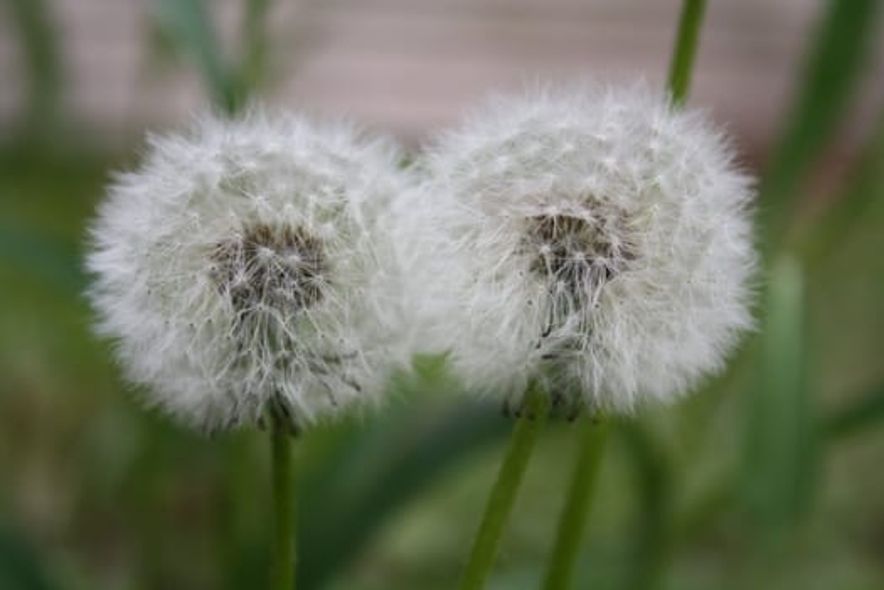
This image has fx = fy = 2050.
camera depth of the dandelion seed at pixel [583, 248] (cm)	25
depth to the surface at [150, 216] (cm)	27
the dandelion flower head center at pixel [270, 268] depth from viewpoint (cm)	26
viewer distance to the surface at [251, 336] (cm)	26
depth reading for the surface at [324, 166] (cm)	27
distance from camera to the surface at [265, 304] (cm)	26
